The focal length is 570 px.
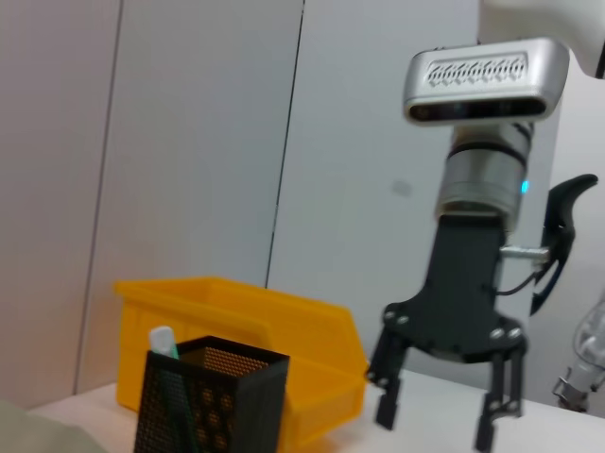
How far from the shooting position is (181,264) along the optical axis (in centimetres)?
70.7

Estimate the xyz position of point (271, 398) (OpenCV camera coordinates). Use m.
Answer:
(-0.016, 0.115, 0.388)

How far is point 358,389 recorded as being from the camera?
0.535 metres

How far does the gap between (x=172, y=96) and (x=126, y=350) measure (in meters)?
0.283

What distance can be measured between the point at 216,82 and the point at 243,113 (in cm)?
8.1

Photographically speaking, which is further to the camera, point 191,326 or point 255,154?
point 255,154

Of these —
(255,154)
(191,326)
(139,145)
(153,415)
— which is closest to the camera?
(153,415)

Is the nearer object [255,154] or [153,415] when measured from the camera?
[153,415]

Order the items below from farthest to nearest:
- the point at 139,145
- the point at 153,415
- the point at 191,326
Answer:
the point at 139,145
the point at 191,326
the point at 153,415

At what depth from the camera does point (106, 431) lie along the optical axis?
50.3 centimetres

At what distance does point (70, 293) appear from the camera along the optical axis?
55.0 cm

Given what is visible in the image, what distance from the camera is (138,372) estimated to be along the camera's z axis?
1.780ft

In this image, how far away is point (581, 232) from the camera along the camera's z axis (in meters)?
2.326

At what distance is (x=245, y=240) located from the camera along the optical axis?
85.3 cm

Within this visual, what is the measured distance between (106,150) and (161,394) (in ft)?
0.943

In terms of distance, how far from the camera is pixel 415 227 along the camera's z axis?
2.840ft

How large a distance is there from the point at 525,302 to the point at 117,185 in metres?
0.580

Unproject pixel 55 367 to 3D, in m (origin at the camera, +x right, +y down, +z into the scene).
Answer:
(-0.227, 0.131, 0.548)

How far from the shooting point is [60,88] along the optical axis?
0.506m

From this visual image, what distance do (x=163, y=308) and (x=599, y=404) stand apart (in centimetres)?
212.3

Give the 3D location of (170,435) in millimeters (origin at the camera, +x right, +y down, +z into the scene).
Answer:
(-79, 130, 365)

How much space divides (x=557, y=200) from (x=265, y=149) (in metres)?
1.401

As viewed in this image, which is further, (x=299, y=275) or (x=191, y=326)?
(x=299, y=275)
